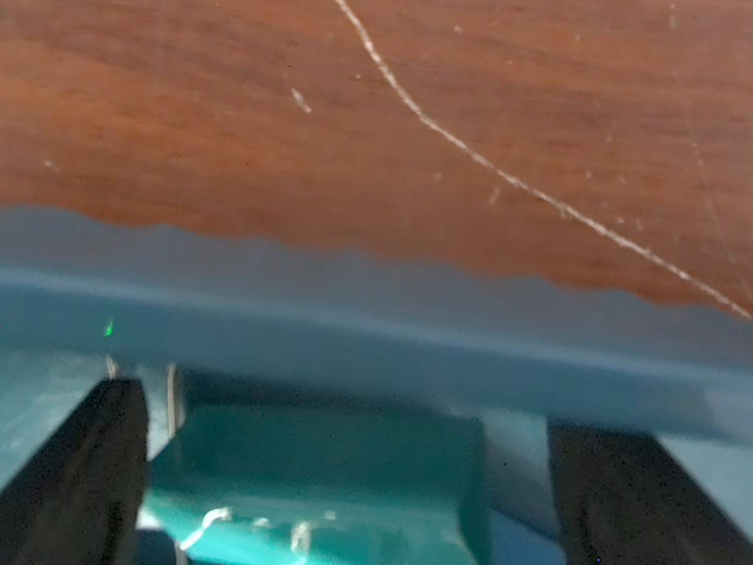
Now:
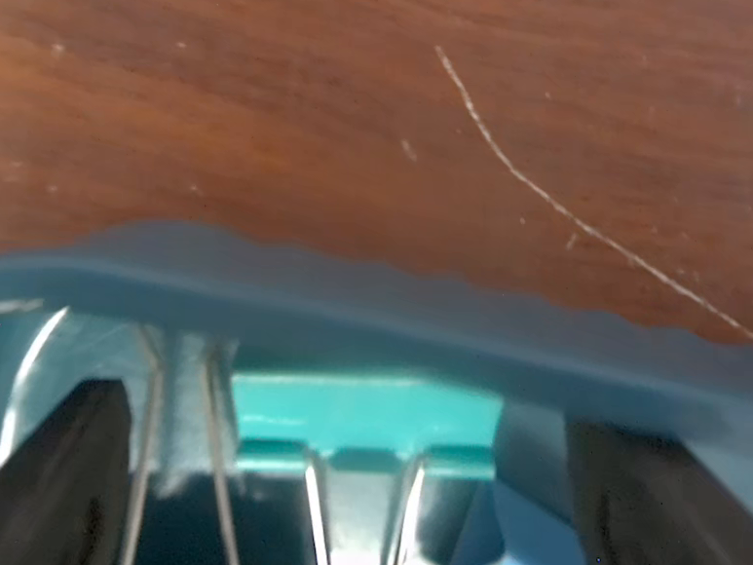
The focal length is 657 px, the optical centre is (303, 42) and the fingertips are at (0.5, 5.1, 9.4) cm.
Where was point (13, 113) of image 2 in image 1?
out of view
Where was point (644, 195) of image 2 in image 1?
[574, 136]
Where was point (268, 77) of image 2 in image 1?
[130, 28]
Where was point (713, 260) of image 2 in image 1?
[656, 205]
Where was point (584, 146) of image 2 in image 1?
[503, 84]
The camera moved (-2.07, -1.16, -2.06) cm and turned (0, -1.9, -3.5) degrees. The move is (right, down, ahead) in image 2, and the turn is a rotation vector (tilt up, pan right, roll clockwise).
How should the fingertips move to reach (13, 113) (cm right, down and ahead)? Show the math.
Match in image 1: out of view, so can't triangulate
Depth by eye ≈ 14.3 cm
Right of the camera ≈ -6.4 cm
Down from the camera ≈ 1.4 cm
From the fingertips = (right, down, depth) - fingertips = (-6.4, 1.4, 14.3) - (0.5, 5.1, 9.4) = (-6.9, -3.7, 4.9) cm
Between the fingers? no
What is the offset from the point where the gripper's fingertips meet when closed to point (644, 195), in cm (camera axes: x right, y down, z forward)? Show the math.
Match in image 1: (574, 136)
Lens distortion: small
Corrected for the turn = (574, 136) rotated by (0, 1.9, 3.5) degrees = (593, 155)
Parallax in x = 593 - 644 = -51 px
Pixels from centre = 593 - 303 = 290 px
Depth = (focal length · move right - pixels from centre · move ahead) / parallax = (657 · (-2.07) - 290 · (-2.06)) / (-51) = (-1359.99 - (-597.4)) / (-51) = -762.59 / (-51) = 15.0 cm
Right of the camera ≈ 7.8 cm
Down from the camera ≈ 3.2 cm
From the fingertips = (right, down, depth) - fingertips = (7.8, 3.2, 15.0) - (0.5, 5.1, 9.4) = (7.3, -1.9, 5.6) cm
Between the fingers? no
